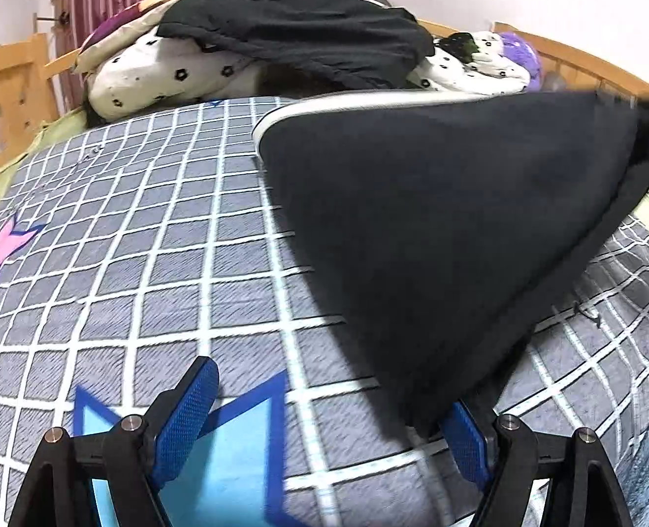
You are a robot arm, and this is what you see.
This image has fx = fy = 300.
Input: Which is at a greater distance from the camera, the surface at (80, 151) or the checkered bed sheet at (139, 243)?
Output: The surface at (80, 151) sits farther back.
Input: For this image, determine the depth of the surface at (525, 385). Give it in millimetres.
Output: Around 120 mm.
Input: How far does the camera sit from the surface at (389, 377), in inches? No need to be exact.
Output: Estimated at 4 in.
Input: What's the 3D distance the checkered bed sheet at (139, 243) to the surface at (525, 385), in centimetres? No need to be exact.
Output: About 26 cm, straight-line.
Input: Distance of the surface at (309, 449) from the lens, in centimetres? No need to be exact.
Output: Looks like 10 cm.
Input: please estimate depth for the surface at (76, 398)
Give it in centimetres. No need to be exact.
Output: Estimated at 10 cm.
